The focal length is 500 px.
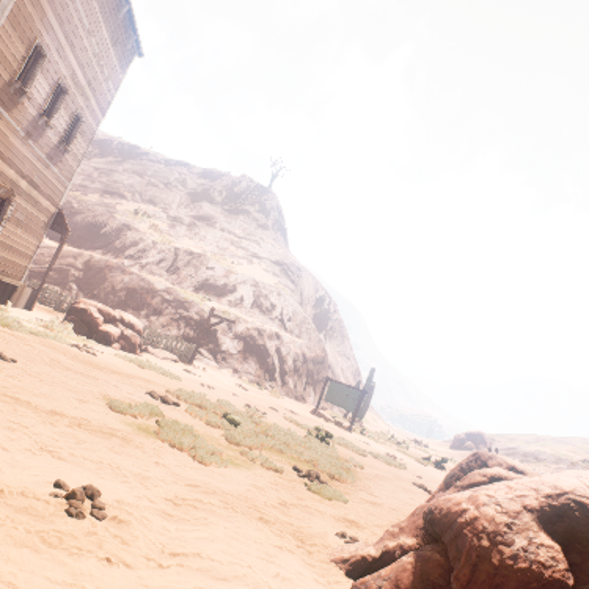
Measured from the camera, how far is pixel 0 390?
263 inches

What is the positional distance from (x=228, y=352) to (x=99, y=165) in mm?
34521

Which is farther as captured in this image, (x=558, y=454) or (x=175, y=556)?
(x=558, y=454)

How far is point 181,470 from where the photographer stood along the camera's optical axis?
6224mm

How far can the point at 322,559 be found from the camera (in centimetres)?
499

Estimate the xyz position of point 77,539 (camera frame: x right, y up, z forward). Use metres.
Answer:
(-1.47, -1.66, 3.45)

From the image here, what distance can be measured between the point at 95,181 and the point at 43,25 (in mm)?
36562

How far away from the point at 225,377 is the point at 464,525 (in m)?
21.3

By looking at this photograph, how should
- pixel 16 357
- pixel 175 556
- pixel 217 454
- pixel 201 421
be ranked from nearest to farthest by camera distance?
pixel 175 556
pixel 217 454
pixel 16 357
pixel 201 421

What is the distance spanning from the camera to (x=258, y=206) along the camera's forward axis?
56562 millimetres

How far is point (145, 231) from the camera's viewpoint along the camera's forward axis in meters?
37.7

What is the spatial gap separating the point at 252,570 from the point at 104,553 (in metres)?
1.26

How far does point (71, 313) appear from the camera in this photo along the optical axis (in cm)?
1854

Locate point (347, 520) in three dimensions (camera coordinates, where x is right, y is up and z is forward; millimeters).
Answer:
(744, -3148, 7048)

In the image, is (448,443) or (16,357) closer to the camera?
(16,357)

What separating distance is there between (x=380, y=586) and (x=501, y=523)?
1189 mm

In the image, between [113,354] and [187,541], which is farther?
[113,354]

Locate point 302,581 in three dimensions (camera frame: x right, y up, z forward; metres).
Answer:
(0.07, -2.42, 4.28)

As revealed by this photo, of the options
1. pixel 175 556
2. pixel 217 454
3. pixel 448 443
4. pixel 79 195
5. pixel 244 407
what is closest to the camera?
pixel 175 556

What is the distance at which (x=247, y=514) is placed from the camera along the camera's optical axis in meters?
5.55

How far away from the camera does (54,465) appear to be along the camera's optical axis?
4.64m

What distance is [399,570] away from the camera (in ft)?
14.0

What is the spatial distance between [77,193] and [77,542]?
4280 centimetres
